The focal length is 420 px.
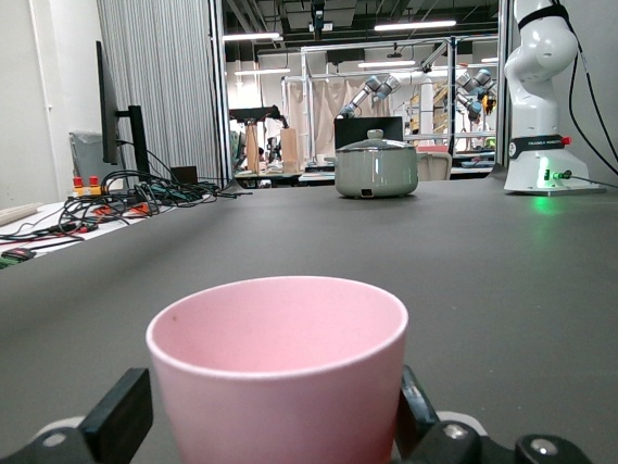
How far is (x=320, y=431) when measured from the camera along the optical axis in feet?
0.346

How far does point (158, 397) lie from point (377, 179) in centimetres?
100.8

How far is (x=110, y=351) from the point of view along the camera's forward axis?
0.291 meters

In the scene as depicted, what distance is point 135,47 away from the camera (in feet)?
9.469

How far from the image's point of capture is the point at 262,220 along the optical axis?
90.7cm

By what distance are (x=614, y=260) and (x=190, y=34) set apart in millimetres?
2990

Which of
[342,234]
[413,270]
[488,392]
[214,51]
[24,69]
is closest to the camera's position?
[488,392]

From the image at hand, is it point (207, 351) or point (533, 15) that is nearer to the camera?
point (207, 351)

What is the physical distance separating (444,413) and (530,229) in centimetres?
54.1

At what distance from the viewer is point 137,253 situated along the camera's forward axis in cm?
61.9

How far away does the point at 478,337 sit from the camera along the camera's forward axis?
28.8 cm

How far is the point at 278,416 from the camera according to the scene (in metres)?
0.102

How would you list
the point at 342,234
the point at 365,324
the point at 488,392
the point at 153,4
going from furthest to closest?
the point at 153,4 → the point at 342,234 → the point at 488,392 → the point at 365,324

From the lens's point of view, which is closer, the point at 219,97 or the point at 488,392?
the point at 488,392

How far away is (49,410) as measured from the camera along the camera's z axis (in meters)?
0.222

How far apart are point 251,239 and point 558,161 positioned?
84.0 cm

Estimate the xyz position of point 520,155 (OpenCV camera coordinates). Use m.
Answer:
(0.555, -0.199, 1.112)

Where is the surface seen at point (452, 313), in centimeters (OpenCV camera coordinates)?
(11.4, 6.5, 33.5)

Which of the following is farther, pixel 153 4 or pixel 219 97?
pixel 153 4

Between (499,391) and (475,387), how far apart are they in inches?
0.47

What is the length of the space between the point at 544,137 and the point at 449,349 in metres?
0.993

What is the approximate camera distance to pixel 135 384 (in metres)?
0.136

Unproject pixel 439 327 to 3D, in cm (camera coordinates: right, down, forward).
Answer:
(9.5, 7.0, 30.7)
